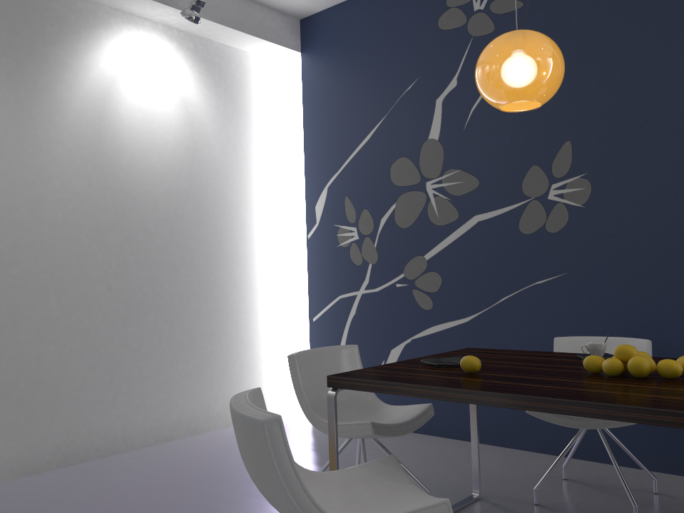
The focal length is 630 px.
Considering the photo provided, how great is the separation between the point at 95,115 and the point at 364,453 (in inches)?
118

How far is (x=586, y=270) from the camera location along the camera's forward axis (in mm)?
3938

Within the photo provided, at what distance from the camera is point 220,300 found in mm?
5181

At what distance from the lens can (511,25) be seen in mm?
4281

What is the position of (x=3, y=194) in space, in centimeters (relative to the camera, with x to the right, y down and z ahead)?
(-212, -39, 395)

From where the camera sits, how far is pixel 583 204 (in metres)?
3.95

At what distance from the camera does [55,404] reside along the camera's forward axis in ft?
13.6

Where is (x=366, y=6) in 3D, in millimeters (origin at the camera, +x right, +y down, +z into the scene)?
(203, -2034, 5119)

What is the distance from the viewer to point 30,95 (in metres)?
4.11

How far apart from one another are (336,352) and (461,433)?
1.55 m

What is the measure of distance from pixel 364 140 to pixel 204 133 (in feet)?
4.29

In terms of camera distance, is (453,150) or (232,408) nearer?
(232,408)

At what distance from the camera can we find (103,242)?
4444 millimetres

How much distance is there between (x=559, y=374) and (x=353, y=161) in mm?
3147

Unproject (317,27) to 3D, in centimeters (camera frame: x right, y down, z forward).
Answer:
(-21, -199, 548)

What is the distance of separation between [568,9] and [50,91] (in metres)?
3.43

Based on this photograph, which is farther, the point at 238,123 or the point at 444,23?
the point at 238,123

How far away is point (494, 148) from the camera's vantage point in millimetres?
4360

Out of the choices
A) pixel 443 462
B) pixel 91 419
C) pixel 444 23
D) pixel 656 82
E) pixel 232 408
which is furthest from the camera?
pixel 444 23

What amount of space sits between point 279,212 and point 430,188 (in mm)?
1605

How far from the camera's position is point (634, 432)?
3.75 metres

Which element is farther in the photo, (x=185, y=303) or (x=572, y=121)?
(x=185, y=303)

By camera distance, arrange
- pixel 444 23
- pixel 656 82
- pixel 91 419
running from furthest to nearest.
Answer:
pixel 444 23 → pixel 91 419 → pixel 656 82
